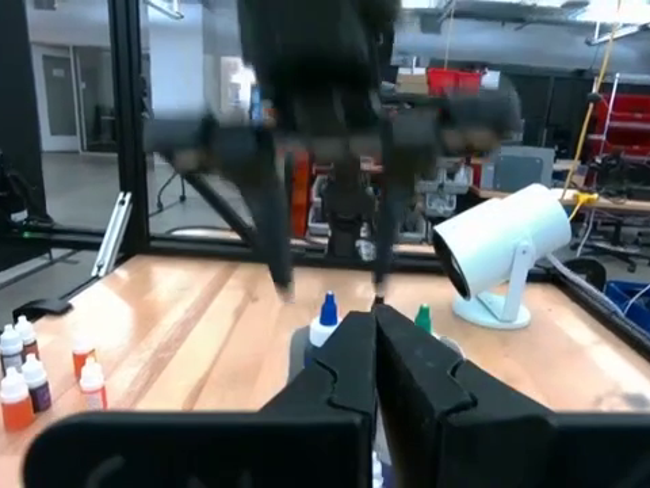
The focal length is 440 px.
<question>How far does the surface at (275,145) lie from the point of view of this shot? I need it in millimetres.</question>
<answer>227 mm.</answer>
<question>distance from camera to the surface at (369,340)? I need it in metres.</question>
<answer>0.083 m from the camera.</answer>
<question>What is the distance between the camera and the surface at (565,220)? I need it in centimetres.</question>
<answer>Maybe 54.1 cm.</answer>
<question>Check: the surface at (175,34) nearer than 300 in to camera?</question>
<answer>yes</answer>
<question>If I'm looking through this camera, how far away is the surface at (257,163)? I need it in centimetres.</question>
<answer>It's about 21.7 cm away.</answer>
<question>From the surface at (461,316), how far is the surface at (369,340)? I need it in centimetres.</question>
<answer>About 54.4 cm.</answer>
